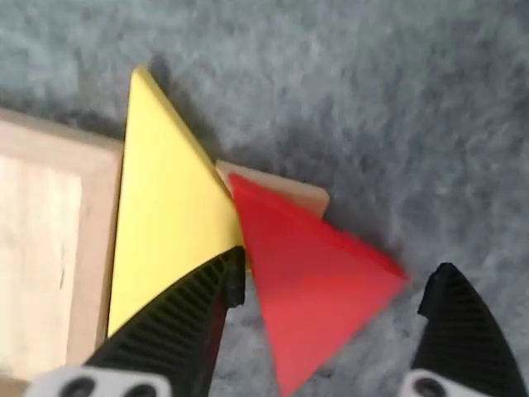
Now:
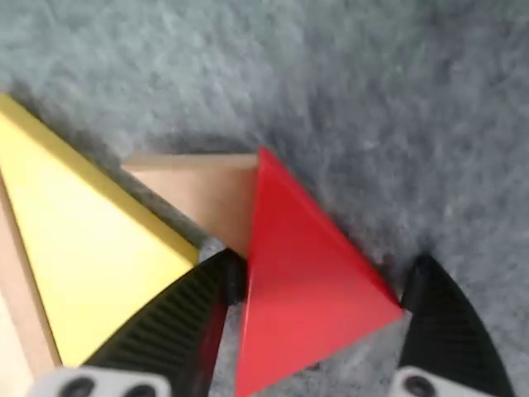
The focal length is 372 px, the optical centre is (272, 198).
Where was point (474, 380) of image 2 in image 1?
on the gripper
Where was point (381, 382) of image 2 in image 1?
[382, 393]
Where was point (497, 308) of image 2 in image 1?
hidden
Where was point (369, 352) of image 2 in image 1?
[380, 364]
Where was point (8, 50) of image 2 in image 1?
[161, 33]
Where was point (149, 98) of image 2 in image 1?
[271, 105]
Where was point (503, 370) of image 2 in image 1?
on the gripper
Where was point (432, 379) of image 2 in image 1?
on the gripper
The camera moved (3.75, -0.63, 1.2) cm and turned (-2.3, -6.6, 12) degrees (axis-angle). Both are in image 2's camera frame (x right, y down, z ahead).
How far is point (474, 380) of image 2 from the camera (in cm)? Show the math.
Same point in image 1: it moves with the camera, so can't triangulate
Depth by eye ≈ 7.6 cm
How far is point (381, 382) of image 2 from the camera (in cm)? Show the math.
Same point in image 1: (382, 393)
Lens distortion: small
Corrected for the turn = (382, 393) rotated by (2.3, 6.6, -12) degrees = (466, 351)
Shift in x = 466 - 381 = 85 px
Pixels from centre = 466 - 272 = 194 px
Depth = (focal length × move right - pixels from centre × move ahead) / shift = (372 × 3.75 - 194 × 1.2) / 85 = (1395 - 232.8) / 85 = 1162.2 / 85 = 13.7 cm
